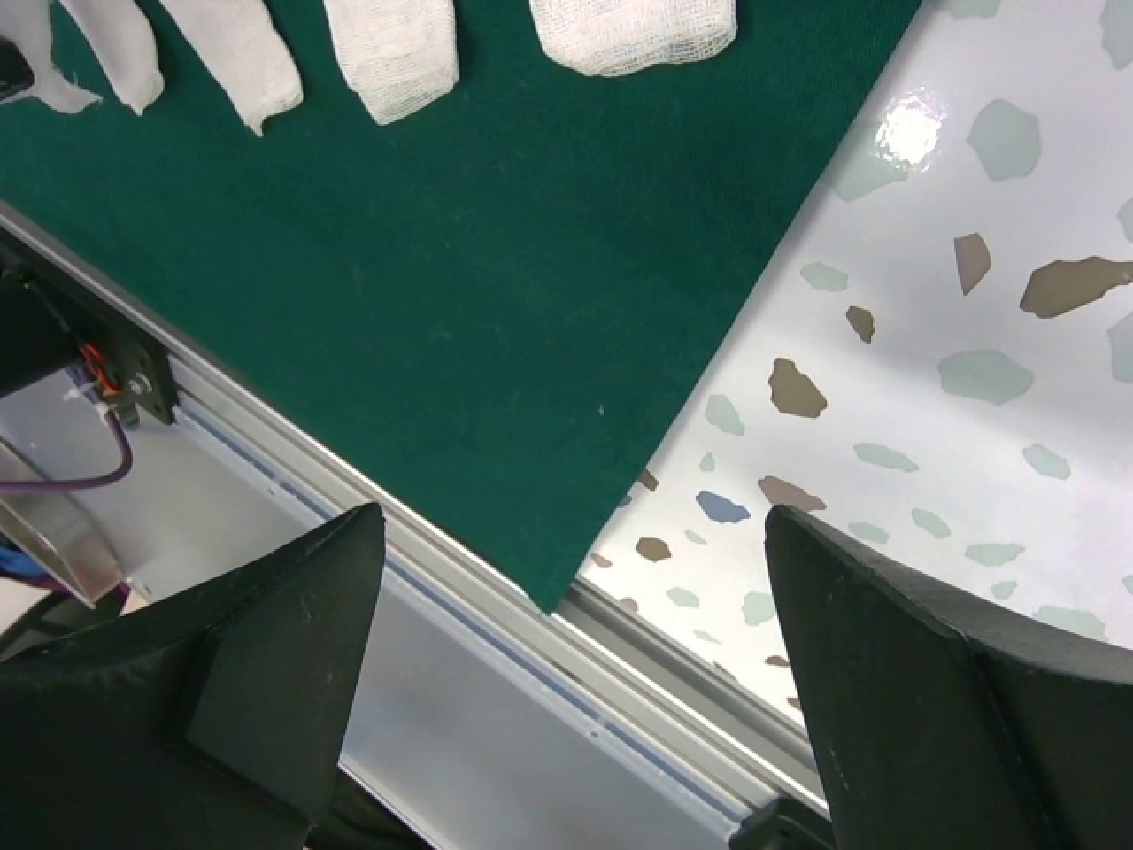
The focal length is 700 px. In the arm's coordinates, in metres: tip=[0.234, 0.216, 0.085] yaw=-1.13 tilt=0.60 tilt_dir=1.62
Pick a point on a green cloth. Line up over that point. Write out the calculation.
Green cloth: at (485, 291)
Where the gripper would land: (713, 364)
Gap right in the picture ≈ -0.081 m
Gap up in the picture ≈ 0.002 m
Picture right, in the arm's axes = (cos(yaw), sin(yaw)) = (cos(-1.13), sin(-1.13)) = (0.427, -0.904)
Picture up, in the arm's axes = (-sin(yaw), cos(yaw)) = (0.904, 0.427)
Move = gap right × picture right + gap up × picture up = -0.081 × (0.427, -0.904) + 0.002 × (0.904, 0.427) = (-0.033, 0.074) m
Goal = tip + move = (0.234, 0.216) + (-0.033, 0.074) = (0.201, 0.290) m
Distance to move = √((-0.033)² + 0.074²) = 0.081 m
Already lined up (within 0.02 m)? 0.081 ≥ 0.02, so no
